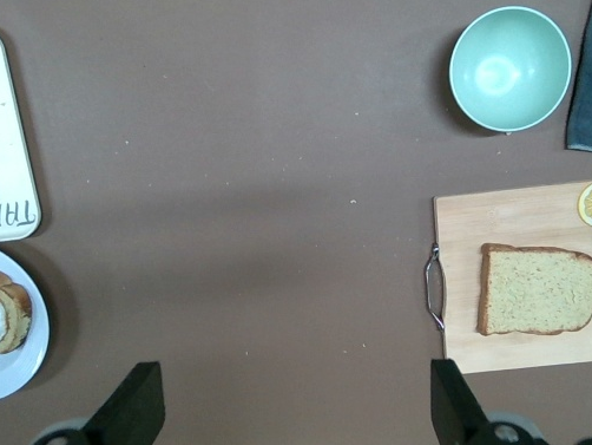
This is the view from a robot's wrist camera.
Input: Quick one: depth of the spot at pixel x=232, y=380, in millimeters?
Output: About 633 millimeters from the camera.
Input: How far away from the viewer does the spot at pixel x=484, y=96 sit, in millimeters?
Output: The spot at pixel x=484, y=96 sits about 519 millimeters away.
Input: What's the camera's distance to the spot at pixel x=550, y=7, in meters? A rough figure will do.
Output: Estimated at 0.51 meters.
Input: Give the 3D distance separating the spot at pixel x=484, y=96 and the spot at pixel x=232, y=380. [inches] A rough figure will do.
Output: approx 19 inches
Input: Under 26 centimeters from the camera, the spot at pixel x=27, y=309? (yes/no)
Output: No.
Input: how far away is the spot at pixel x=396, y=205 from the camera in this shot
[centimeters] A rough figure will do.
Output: About 57 centimeters.
